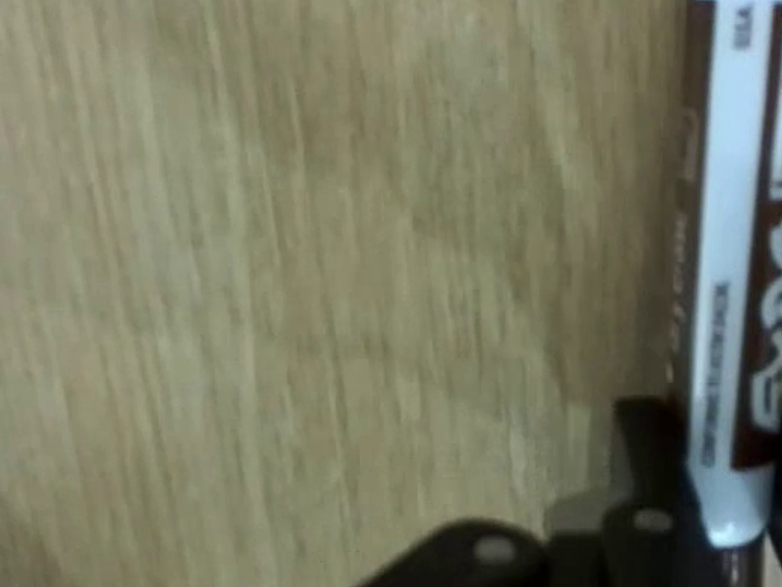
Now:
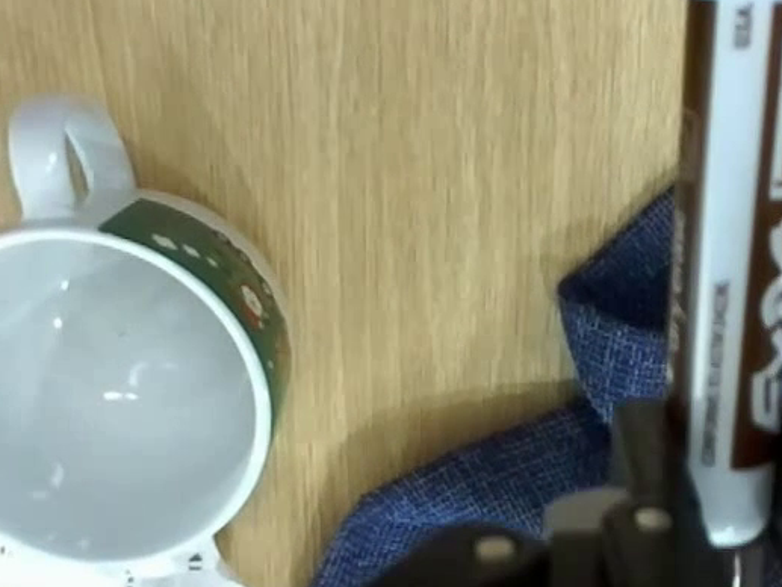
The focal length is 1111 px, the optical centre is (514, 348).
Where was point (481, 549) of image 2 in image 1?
on the gripper
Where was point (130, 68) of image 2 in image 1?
out of view
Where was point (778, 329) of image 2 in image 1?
moved
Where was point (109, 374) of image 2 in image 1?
out of view
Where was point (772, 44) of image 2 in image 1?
moved
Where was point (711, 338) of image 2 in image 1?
moved
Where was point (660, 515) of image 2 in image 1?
on the gripper
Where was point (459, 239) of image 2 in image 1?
out of view
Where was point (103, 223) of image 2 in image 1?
out of view
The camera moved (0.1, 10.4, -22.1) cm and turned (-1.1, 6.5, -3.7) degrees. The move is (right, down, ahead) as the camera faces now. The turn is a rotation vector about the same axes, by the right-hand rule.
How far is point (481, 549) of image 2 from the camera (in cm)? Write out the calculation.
In image 1: it moves with the camera, so can't triangulate
Depth ≈ 11.9 cm
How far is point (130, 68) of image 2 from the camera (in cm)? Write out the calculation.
In image 1: out of view, so can't triangulate
Depth ≈ 39.7 cm
